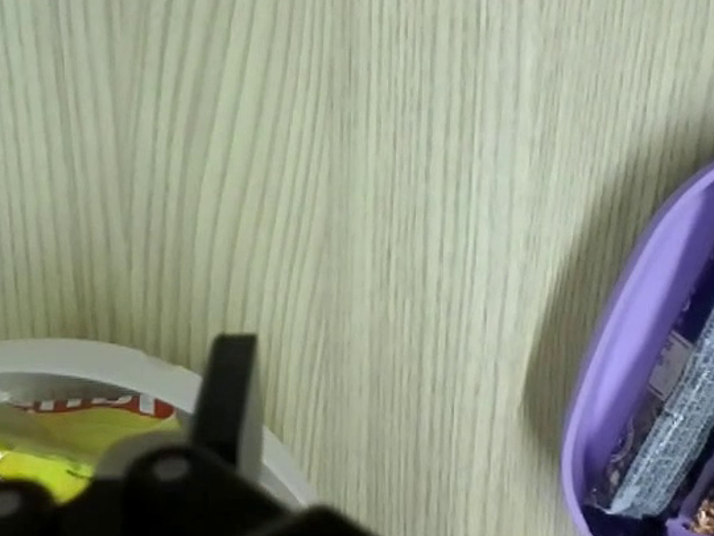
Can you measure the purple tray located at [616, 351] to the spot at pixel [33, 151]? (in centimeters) The estimated distance from the spot at pixel [33, 151] to the purple tray located at [616, 351] is 22.7 centimetres.
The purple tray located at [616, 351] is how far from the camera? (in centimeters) The purple tray located at [616, 351] has a depth from the camera of 37.1 centimetres.
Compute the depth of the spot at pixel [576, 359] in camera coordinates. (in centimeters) The camera's distance to the spot at pixel [576, 359] comes out to 37.3 centimetres.
